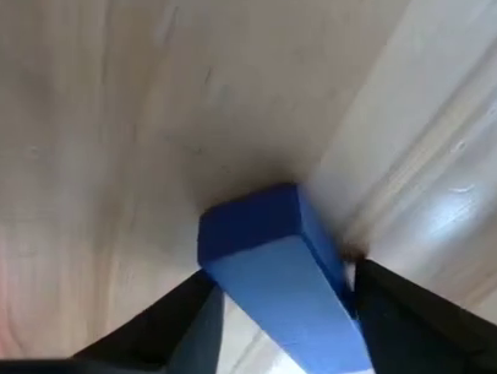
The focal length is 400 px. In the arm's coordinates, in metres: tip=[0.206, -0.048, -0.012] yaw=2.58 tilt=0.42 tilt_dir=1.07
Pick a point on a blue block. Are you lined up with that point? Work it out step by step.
Blue block: pixel (285, 281)
Where the gripper would land: (295, 276)
Offset right in the picture ≈ -0.004 m
Offset up in the picture ≈ 0.013 m
Picture right, in the arm's axes = (cos(yaw), sin(yaw)) = (cos(2.58), sin(2.58)) = (-0.846, 0.533)
Picture up, in the arm's axes = (-sin(yaw), cos(yaw)) = (-0.533, -0.846)
Move = offset right × picture right + offset up × picture up = -0.004 × (-0.846, 0.533) + 0.013 × (-0.533, -0.846) = (-0.004, -0.013) m
New position = tip + move = (0.206, -0.048) + (-0.004, -0.013) = (0.202, -0.061) m
Distance to move = √((-0.004)² + (-0.013)²) = 0.014 m
Lined up (within 0.02 m)? 0.014 < 0.02, so yes
